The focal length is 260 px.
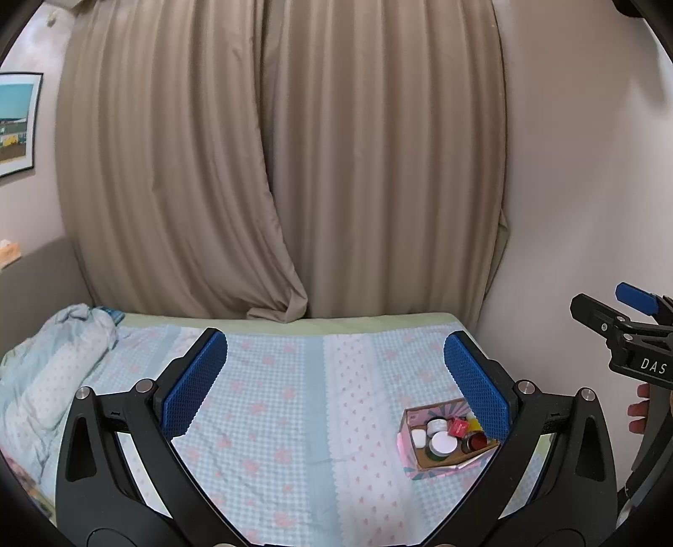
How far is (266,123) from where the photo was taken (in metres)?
0.83

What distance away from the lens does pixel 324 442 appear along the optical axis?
547 mm

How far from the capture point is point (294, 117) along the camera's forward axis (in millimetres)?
822

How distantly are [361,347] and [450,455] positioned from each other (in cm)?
50.2

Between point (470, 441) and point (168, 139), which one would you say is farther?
point (168, 139)

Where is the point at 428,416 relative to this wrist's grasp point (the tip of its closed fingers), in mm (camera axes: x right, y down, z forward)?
(239, 377, 421)

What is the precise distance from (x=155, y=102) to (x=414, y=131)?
3.374 ft

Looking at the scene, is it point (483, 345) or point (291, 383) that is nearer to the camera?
point (291, 383)

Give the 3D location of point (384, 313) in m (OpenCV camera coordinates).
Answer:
(0.219, 0.253, 1.150)

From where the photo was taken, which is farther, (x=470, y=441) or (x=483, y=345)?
(x=483, y=345)

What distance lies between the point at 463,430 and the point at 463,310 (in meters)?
0.76

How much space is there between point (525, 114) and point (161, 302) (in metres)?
1.78

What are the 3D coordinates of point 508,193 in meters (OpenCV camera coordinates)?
(0.711, -0.268, 0.878)

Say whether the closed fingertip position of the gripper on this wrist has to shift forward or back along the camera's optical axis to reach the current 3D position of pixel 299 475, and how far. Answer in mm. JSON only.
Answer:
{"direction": "forward", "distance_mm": 319}

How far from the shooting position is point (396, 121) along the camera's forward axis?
842 millimetres

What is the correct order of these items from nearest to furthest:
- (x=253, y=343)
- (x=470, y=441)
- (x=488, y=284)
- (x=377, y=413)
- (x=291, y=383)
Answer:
1. (x=470, y=441)
2. (x=377, y=413)
3. (x=291, y=383)
4. (x=253, y=343)
5. (x=488, y=284)

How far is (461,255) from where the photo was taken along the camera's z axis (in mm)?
1029

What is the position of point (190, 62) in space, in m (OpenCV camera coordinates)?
(-0.550, -0.734, 0.646)

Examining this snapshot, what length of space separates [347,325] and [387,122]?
0.80m

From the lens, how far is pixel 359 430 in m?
0.58

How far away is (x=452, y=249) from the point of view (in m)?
1.05

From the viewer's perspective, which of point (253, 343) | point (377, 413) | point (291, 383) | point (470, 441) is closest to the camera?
point (470, 441)

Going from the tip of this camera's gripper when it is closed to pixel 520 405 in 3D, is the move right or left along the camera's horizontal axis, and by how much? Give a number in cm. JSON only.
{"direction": "right", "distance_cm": 5.9}

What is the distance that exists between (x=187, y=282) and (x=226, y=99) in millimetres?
760

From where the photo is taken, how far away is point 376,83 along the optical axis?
0.77 m

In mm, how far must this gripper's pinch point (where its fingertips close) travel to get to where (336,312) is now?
1016

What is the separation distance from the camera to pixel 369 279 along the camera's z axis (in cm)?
106.0
